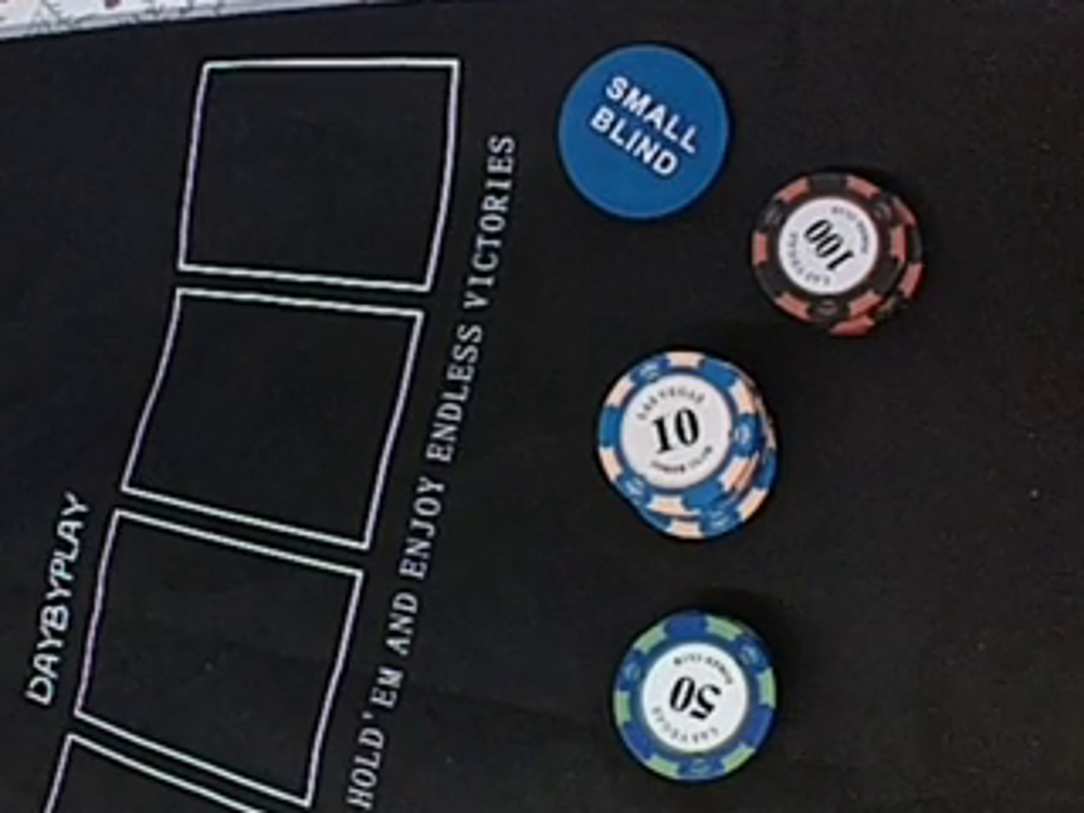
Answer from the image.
**Question:** 0.024m: is the blue button disc wider than that? Return a boolean.
**Answer:** true

**Question:** Report the depth value at the blue button disc.
**Answer:** approximately 0.311m

